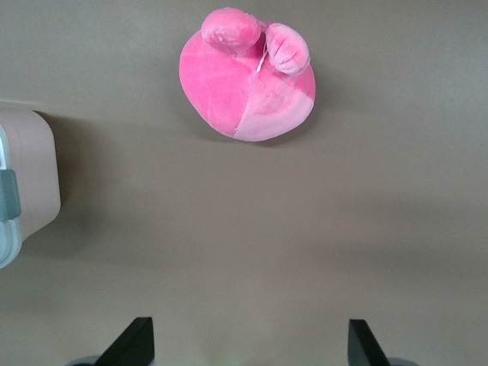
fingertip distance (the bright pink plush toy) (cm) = 29.6
